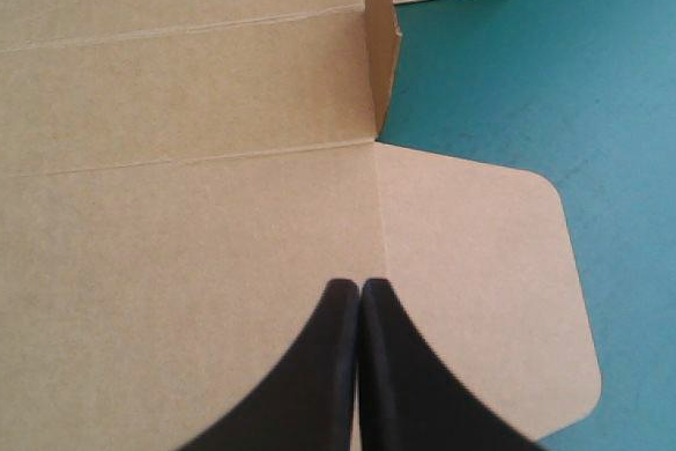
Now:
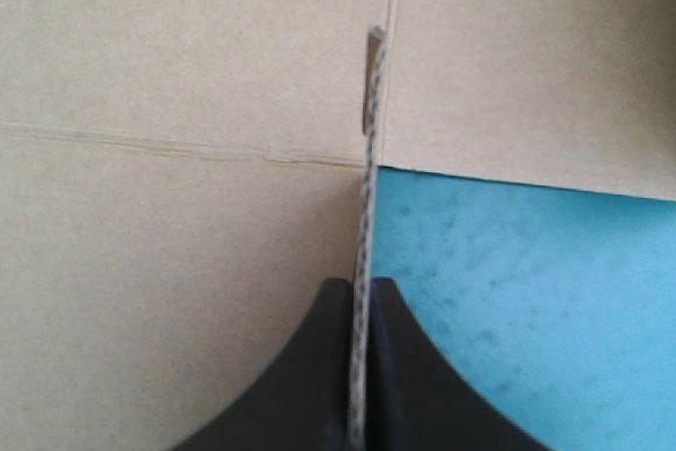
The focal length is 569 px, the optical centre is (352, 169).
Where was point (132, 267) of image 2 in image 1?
[271, 70]
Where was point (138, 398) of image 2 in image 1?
[288, 116]
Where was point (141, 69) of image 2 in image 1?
out of view
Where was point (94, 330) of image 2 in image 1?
[261, 96]
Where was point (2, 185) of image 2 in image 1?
[203, 54]
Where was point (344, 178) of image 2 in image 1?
[355, 14]
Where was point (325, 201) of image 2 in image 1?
[349, 25]
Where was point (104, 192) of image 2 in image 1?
[250, 45]
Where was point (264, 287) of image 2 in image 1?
[331, 63]
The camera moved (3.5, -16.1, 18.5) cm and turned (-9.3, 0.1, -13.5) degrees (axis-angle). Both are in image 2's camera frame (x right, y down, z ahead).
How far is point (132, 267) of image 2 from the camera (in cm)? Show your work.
Match in image 1: (271, 70)
Lens distortion: small
With the camera's turn undone = (271, 70) rotated by (9.3, -0.1, 13.5) degrees = (304, -45)
Shift in y = -45 - 267 = -312 px
Pixels from centre = -45 - 169 = -214 px
Depth = (focal length * move down - pixels from centre * move ahead) / shift = (569 * (-16.1) - (-214) * 18.5) / (-312) = (-9160.9 - (-3959)) / (-312) = -5201.9 / (-312) = 16.7 cm
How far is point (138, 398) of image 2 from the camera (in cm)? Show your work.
Match in image 1: (288, 116)
Lens distortion: small
With the camera's turn undone = (288, 116) rotated by (9.3, -0.1, 13.5) degrees = (311, 7)
Shift in y = 7 - 398 = -391 px
Pixels from centre = 7 - 169 = -162 px
Depth = (focal length * move down - pixels from centre * move ahead) / shift = (569 * (-16.1) - (-162) * 18.5) / (-391) = (-9160.9 - (-2997)) / (-391) = -6163.9 / (-391) = 15.8 cm
